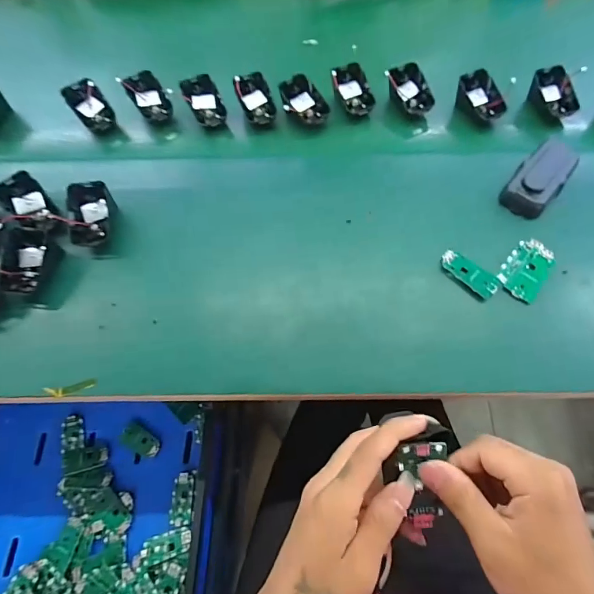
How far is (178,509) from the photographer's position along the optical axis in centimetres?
54.5

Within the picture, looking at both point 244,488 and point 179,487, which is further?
point 244,488

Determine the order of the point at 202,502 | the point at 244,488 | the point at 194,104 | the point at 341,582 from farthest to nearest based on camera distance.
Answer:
1. the point at 244,488
2. the point at 194,104
3. the point at 202,502
4. the point at 341,582

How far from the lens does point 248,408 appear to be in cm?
69.4

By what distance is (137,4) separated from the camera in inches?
32.93

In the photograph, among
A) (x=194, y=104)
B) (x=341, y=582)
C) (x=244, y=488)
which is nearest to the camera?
(x=341, y=582)

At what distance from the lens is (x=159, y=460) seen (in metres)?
0.580

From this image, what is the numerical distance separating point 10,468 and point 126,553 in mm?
225

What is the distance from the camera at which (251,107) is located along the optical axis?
21.10 inches

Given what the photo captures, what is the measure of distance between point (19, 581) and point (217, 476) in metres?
0.269

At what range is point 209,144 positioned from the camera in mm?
572

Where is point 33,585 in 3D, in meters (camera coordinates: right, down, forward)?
(-0.326, 0.362, 0.523)

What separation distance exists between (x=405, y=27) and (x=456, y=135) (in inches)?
13.03

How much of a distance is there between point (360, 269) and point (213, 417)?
11.39 inches

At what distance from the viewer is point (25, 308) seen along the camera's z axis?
448 millimetres

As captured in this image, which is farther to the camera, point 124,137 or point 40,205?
point 124,137

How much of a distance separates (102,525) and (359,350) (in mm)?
421

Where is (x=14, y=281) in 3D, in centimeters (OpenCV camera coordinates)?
(-29.3, -1.5, 44.6)

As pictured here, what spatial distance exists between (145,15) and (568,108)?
815 mm

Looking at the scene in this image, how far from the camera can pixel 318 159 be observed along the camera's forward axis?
0.549 m

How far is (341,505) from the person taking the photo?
0.772 ft

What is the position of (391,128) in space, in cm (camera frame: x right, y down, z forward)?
(13.1, -22.8, 53.5)

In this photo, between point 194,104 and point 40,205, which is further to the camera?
point 194,104
